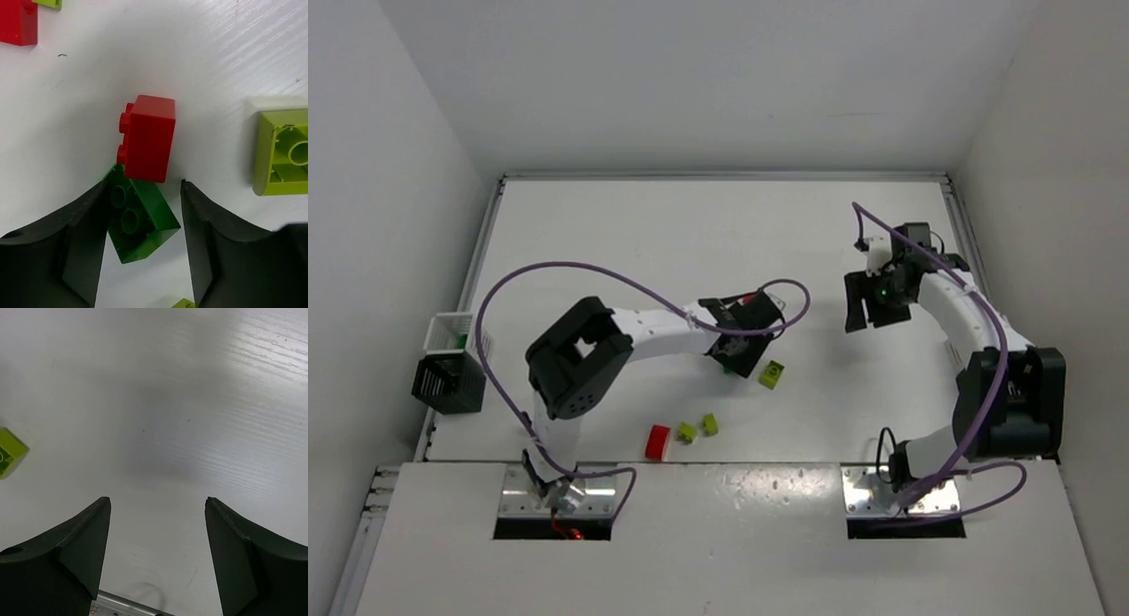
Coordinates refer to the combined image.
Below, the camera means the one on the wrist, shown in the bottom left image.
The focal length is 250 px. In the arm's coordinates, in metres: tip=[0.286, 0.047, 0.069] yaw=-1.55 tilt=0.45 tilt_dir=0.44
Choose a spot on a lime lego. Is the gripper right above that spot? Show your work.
Lime lego: at (1, 453)
Going straight down, the gripper lands at: (177, 447)
Offset right in the picture ≈ -0.165 m
Offset up in the picture ≈ -0.010 m
Picture right, in the arm's axes = (cos(yaw), sin(yaw)) = (cos(-1.55), sin(-1.55)) = (0.021, -1.000)
Picture up, in the arm's axes = (-sin(yaw), cos(yaw)) = (1.000, 0.021)
Move = offset right * picture right + offset up * picture up = -0.165 * (0.021, -1.000) + (-0.010) * (1.000, 0.021) = (-0.013, 0.165) m
New position = tip + move = (0.286, 0.047) + (-0.013, 0.165) = (0.273, 0.212) m
Length of the move = sqrt((-0.013)^2 + 0.165^2) = 0.166 m
Lined up (within 0.02 m)? 0.166 >= 0.02, so no
